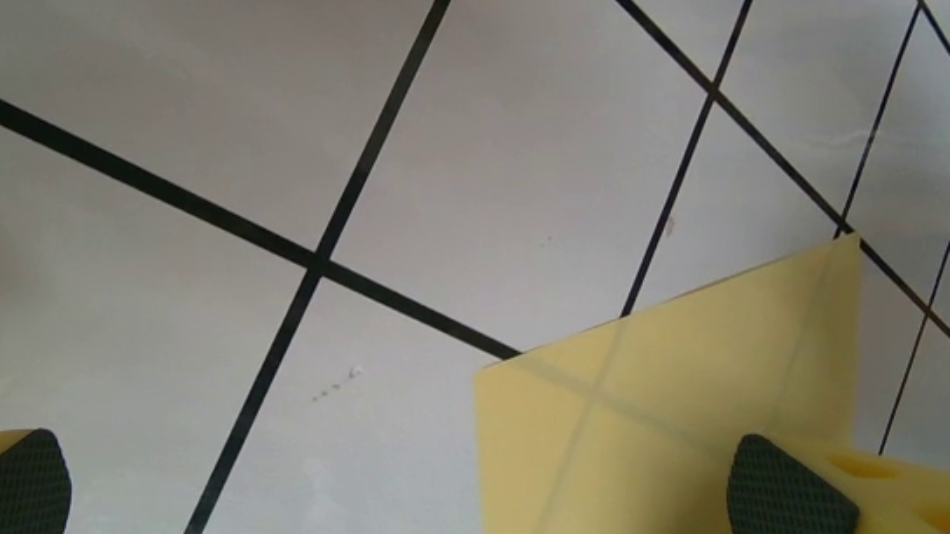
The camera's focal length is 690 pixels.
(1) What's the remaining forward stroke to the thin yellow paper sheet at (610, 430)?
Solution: Roughly 9 cm
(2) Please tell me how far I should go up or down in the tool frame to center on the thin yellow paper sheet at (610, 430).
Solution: 8 cm down
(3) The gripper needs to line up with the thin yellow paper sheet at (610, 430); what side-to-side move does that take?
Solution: 6 cm right
